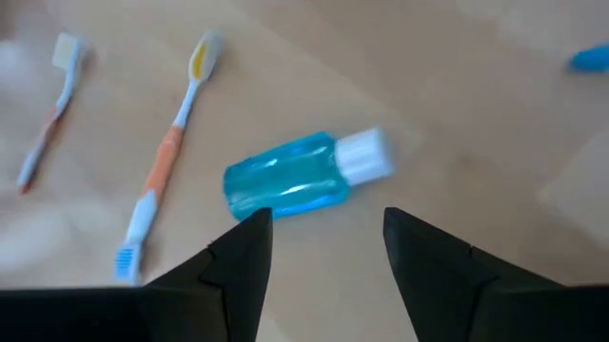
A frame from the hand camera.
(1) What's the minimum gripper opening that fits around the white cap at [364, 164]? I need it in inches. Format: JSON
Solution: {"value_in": 0.9}
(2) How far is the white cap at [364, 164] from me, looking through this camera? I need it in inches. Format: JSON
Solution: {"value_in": 5.3}
